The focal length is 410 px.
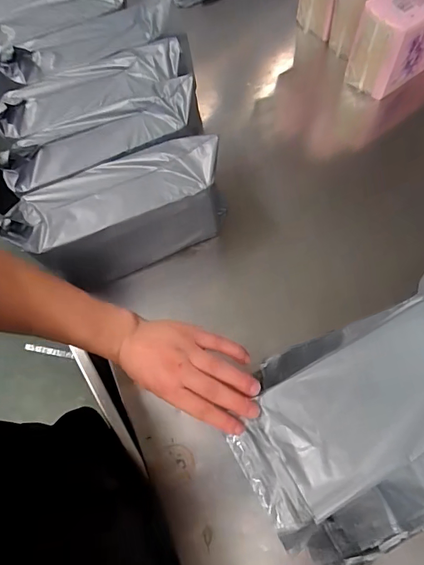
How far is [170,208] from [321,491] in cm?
35.0

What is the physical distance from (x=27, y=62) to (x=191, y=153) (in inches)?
11.29

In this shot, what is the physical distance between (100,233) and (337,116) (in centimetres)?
57.3

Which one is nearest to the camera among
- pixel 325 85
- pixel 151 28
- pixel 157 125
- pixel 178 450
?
pixel 178 450

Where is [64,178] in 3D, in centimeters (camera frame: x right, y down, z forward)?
(-17.9, -12.5, 52.2)

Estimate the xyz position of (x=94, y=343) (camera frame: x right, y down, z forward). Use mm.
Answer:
(-120, 65, 428)

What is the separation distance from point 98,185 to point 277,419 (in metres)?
0.345

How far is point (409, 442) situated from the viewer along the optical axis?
380 mm

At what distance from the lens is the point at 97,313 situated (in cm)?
43.3

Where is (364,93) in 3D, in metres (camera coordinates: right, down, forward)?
(0.282, -0.344, 0.748)

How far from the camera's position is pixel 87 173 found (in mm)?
523

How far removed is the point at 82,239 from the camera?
49.8 centimetres

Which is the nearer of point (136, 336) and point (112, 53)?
point (136, 336)

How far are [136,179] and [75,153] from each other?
92mm

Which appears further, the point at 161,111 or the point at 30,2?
the point at 30,2

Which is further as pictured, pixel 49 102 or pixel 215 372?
pixel 49 102

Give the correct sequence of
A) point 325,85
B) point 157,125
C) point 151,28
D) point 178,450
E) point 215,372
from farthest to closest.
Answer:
1. point 325,85
2. point 151,28
3. point 157,125
4. point 178,450
5. point 215,372

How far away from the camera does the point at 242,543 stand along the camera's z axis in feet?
1.457

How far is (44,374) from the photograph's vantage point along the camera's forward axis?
1412mm

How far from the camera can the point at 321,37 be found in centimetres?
82.0

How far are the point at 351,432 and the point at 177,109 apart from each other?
0.448m

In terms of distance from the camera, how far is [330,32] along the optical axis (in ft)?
2.633

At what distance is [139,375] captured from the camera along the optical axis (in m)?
0.427
